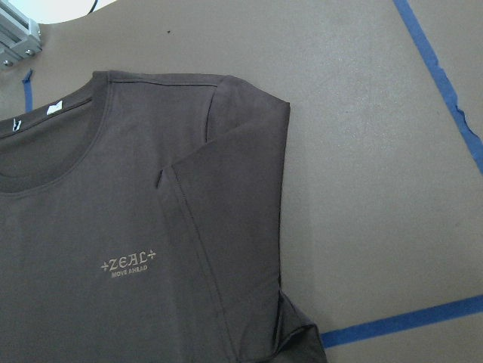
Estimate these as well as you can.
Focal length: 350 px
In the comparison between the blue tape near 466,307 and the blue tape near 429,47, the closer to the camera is the blue tape near 466,307.
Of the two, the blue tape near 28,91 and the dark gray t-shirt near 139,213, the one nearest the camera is the dark gray t-shirt.
